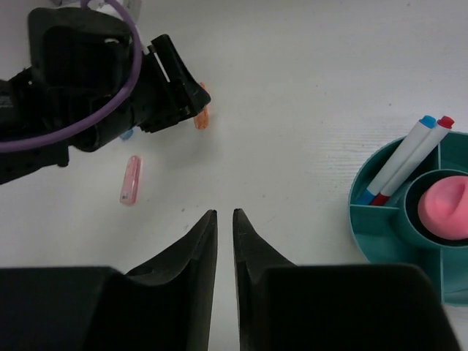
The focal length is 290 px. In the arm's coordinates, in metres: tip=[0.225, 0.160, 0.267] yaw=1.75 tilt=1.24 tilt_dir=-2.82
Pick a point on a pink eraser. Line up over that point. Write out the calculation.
Pink eraser: pixel (442, 208)
Where the gripper would land: (306, 252)
Offset right in the picture ≈ 0.118 m
Offset up in the picture ≈ 0.012 m
Picture right, in the arm's axes = (cos(yaw), sin(yaw)) = (cos(1.75), sin(1.75)) = (-0.178, 0.984)
Picture up, in the arm's axes = (-sin(yaw), cos(yaw)) = (-0.984, -0.178)
Move = offset right · picture right + offset up · picture up = 0.118 · (-0.178, 0.984) + 0.012 · (-0.984, -0.178) = (-0.033, 0.114) m
Goal = tip + move = (0.225, 0.160) + (-0.033, 0.114) = (0.192, 0.274) m
Distance to move = √((-0.033)² + 0.114²) = 0.119 m
Lined up before moving (within 0.02 m)? 0.119 ≥ 0.02, so no
